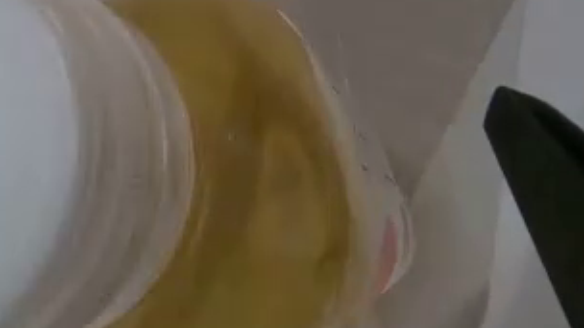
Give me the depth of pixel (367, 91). ~19.7 cm
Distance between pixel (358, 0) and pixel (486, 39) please ~4.1 cm
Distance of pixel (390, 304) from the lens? ~18.4 cm
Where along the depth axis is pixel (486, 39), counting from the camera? ~18.2 cm
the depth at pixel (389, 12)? ~19.6 cm
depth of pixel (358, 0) ~20.0 cm
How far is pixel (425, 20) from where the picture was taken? ~19.2 cm
